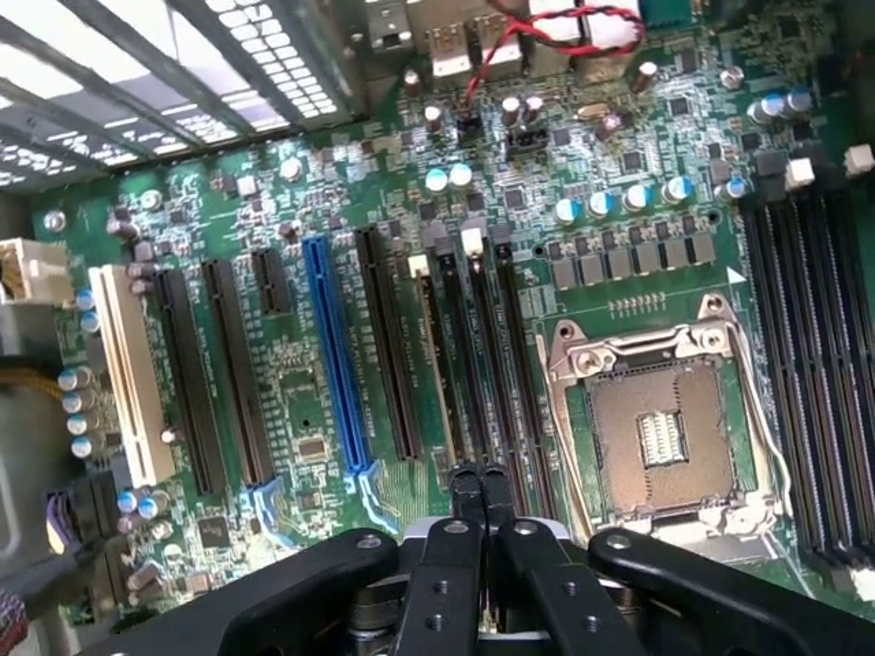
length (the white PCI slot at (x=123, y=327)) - 3in
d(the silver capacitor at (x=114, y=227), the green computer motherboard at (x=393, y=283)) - 4in
